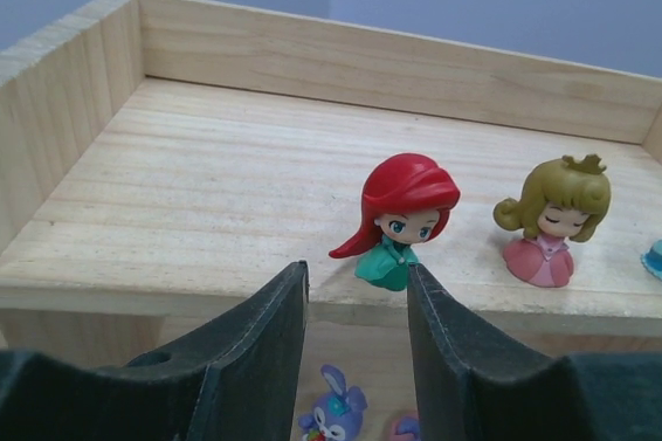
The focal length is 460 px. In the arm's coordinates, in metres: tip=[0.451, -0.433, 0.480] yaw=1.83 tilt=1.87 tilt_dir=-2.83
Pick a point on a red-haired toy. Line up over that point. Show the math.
Red-haired toy: pixel (411, 195)
Going straight down, the gripper lands at: (344, 332)
Gap right in the image ≈ 0.015 m
Gap up in the image ≈ 0.023 m
Image right, in the arm's axes = (cos(yaw), sin(yaw)) = (cos(1.83), sin(1.83)) = (-0.256, 0.967)
Image up, in the arm's axes = (-sin(yaw), cos(yaw)) = (-0.967, -0.256)
Move = gap right * image right + gap up * image up = 0.015 * (-0.256, 0.967) + 0.023 * (-0.967, -0.256) = (-0.026, 0.009) m
New position = tip + move = (0.451, -0.433) + (-0.026, 0.009) = (0.425, -0.424) m
Length of the move = sqrt((-0.026)^2 + 0.009^2) = 0.028 m
Lined up already (within 0.02 m)? 0.028 >= 0.02, so no
